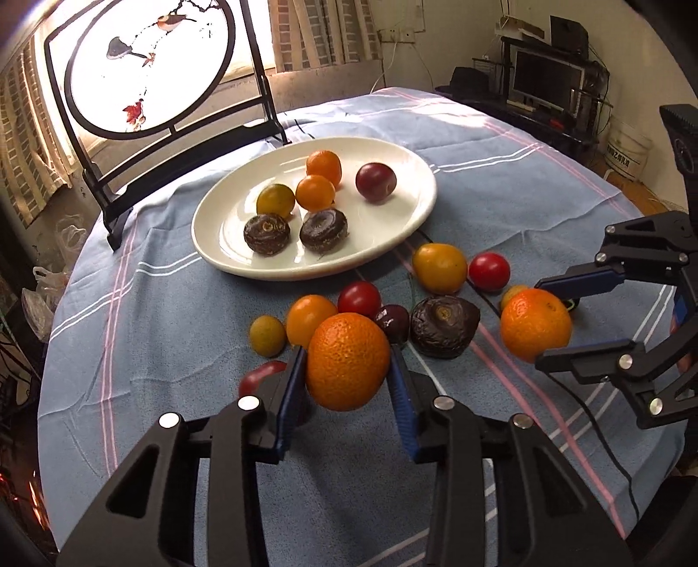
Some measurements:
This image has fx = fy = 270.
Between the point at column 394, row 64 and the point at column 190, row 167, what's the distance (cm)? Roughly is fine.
Straight line: 110 centimeters.
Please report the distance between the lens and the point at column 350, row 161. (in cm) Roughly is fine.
Roughly 33 centimeters from the viewpoint.
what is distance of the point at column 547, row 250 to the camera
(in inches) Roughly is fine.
Approximately 8 inches.
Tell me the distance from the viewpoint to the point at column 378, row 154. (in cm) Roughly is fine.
About 31 centimeters from the camera.
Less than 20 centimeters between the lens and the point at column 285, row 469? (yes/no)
Yes.
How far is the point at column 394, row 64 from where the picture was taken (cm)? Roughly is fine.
It's 91 centimeters away.
